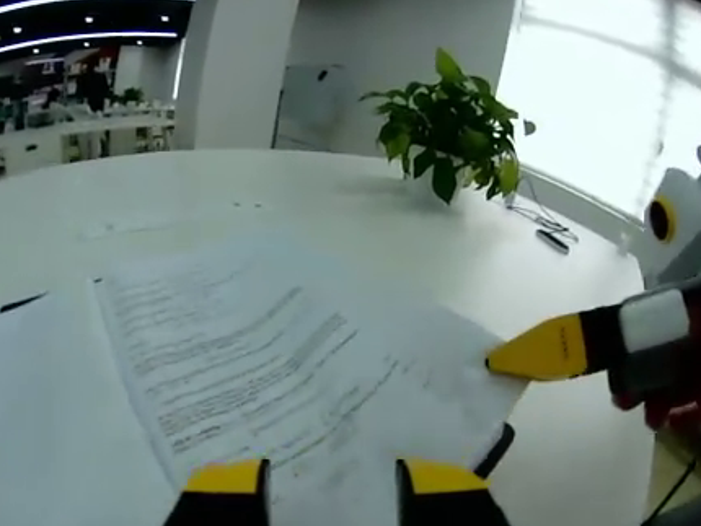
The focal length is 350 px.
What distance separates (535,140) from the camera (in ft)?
6.643

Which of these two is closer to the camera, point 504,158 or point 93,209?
point 93,209

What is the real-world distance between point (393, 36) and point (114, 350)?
127.67 inches

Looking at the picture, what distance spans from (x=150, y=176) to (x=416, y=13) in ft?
9.430

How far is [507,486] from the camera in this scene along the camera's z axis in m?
0.162

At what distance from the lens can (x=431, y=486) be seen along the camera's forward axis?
0.082 m

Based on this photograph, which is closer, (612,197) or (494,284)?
(494,284)

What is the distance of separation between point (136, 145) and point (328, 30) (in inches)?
113.95

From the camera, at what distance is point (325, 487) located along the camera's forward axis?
0.137 meters

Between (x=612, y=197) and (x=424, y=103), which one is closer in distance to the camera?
(x=424, y=103)

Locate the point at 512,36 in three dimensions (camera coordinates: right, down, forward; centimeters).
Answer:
(119.4, -170.3, 191.1)

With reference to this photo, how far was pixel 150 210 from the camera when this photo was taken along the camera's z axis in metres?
0.432

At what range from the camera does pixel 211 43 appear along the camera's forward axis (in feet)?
6.876

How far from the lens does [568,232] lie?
1079 mm

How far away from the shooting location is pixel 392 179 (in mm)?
999

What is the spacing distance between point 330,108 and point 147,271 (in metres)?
3.168

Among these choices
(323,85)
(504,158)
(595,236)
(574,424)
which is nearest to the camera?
(574,424)

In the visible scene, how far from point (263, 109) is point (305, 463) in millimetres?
3063

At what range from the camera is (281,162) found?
0.917m

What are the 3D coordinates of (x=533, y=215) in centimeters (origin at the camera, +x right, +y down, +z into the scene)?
(66.9, -18.8, 112.3)

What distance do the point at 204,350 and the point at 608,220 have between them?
7.685ft

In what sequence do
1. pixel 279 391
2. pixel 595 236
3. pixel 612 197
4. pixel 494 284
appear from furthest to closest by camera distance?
pixel 612 197
pixel 595 236
pixel 494 284
pixel 279 391

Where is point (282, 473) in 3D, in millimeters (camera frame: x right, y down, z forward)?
(-32, 101, 140)
